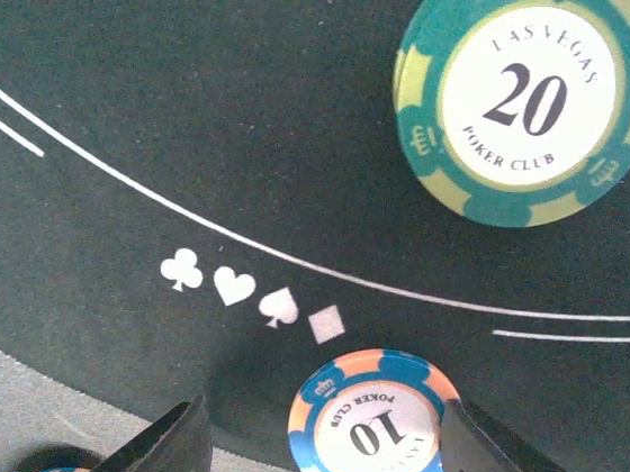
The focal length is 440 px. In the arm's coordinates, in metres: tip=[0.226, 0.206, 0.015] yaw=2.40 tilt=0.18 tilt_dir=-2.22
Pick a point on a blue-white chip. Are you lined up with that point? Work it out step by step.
Blue-white chip: pixel (365, 420)
Spot straight below the gripper: (326, 419)
Gap right in the image ≈ 0.008 m
Gap up in the image ≈ 0.000 m
Image right, in the arm's axes = (cos(yaw), sin(yaw)) = (cos(2.40), sin(2.40)) = (-0.737, 0.675)
Image up, in the arm's axes = (-sin(yaw), cos(yaw)) = (-0.675, -0.737)
Move = gap right * image right + gap up * image up = 0.008 * (-0.737, 0.675) + 0.000 * (-0.675, -0.737) = (-0.006, 0.005) m
Goal = tip + move = (0.226, 0.206) + (-0.006, 0.005) = (0.220, 0.211) m
Length of the move = sqrt((-0.006)^2 + 0.005^2) = 0.008 m
Lined up (within 0.02 m)? 0.008 < 0.02, so yes
